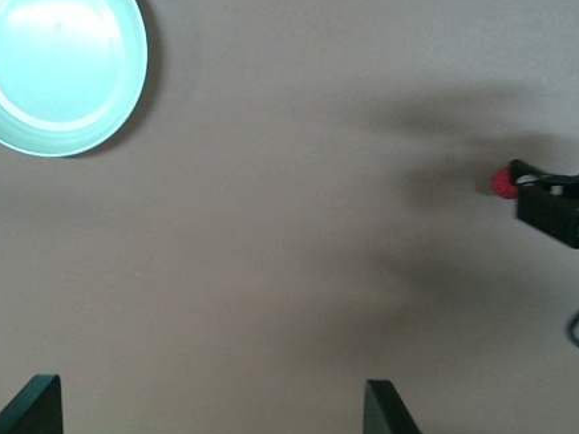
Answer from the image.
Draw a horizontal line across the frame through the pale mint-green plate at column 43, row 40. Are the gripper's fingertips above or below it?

below

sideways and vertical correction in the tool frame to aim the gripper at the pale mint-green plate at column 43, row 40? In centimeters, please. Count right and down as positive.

(-18.2, -19.6)

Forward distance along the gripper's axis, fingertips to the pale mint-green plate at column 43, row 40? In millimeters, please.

339

